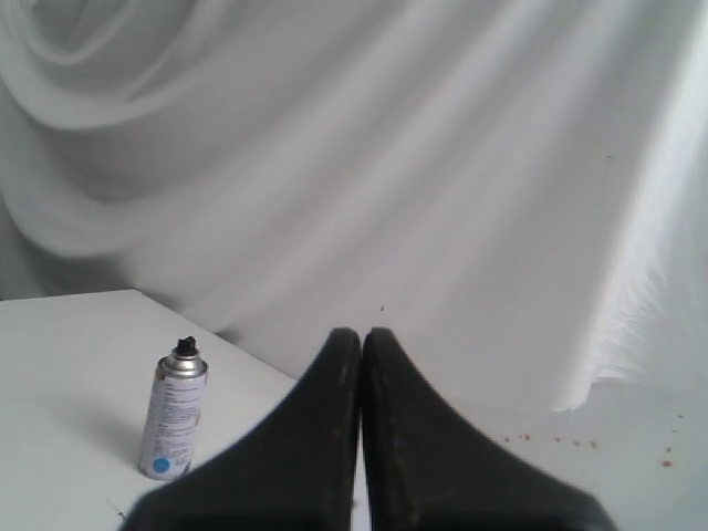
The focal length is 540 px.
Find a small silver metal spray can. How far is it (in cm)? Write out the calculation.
Position in the image: (180, 373)
Opposite edges: (160, 479), (188, 337)
Span in pixels = √((188 − 160)² + (479 − 337)²) = 145 px
Real span ≈ 17.0 cm
Distance = focal length × real span ÷ span in pixels = 540 × 17.0 ÷ 145 = 63.3 cm
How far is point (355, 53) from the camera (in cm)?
83.6
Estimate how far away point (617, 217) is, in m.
0.622
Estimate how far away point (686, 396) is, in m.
0.617
